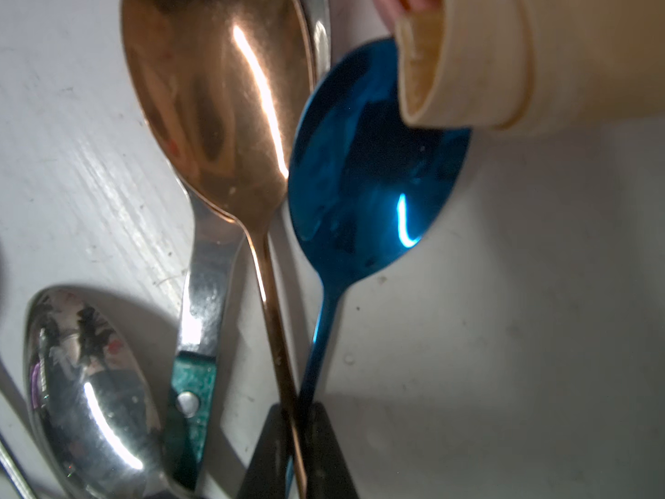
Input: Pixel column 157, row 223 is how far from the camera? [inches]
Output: Pixel column 157, row 223 sits about 3.1 inches away.
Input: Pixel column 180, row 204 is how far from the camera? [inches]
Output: Pixel column 180, row 204 sits about 3.1 inches away.
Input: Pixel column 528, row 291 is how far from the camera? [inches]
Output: Pixel column 528, row 291 sits about 3.7 inches away.
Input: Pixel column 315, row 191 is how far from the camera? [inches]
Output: Pixel column 315, row 191 sits about 3.0 inches away.
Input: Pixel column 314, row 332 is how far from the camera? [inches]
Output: Pixel column 314, row 332 sits about 3.5 inches away.
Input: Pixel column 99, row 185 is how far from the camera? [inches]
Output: Pixel column 99, row 185 sits about 2.9 inches away.
